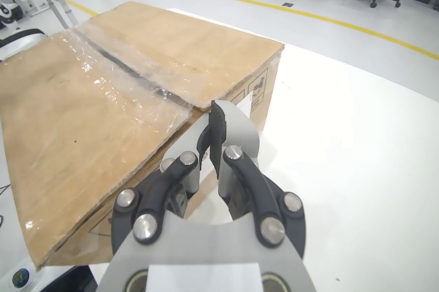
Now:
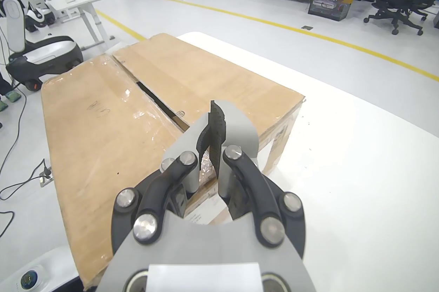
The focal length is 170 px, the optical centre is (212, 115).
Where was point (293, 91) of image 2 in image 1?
[272, 40]
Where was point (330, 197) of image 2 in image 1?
[317, 158]
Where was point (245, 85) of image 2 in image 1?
[219, 40]
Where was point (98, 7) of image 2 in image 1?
out of view
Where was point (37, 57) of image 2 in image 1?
[6, 54]
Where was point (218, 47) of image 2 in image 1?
hidden
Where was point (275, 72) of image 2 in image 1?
hidden
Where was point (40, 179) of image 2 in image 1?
hidden
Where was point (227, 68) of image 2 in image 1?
[200, 27]
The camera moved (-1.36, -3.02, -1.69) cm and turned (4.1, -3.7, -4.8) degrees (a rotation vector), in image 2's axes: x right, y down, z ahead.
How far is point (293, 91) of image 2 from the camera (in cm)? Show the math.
Match in image 1: (272, 40)
Lens distortion: small
With the camera's turn undone = (272, 40) rotated by (-4.1, 3.7, 4.8) degrees = (288, 58)
Disparity in y = 58 - 91 = -33 px
Pixels from centre = 58 - 115 = -57 px
Depth = (focal length * move down - pixels from centre * move ahead) / disparity = (170 * (-3.02) - (-57) * (-1.69)) / (-33) = (-513.4 - 96.33) / (-33) = -609.73 / (-33) = 18.5 cm
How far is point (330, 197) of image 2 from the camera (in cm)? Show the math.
Match in image 1: (317, 158)
Lens distortion: too large to triangulate
Depth by eye ≈ 25.7 cm
